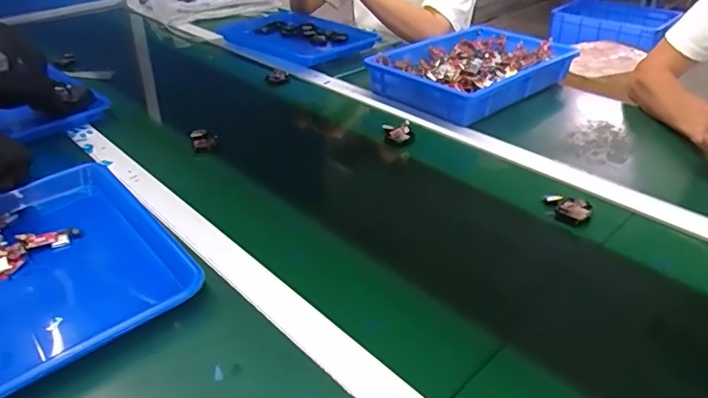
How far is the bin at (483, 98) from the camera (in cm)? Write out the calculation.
Edges: (391, 98), (572, 47)
Real size: about 34.9 cm
Apparent size = sqrt((572 - 391)^2 + (98 - 47)^2) = 188 px
Focal length: about 520 px
Depth = focal length * real size / apparent size = 520 * 34.9 / 188 = 96.5 cm
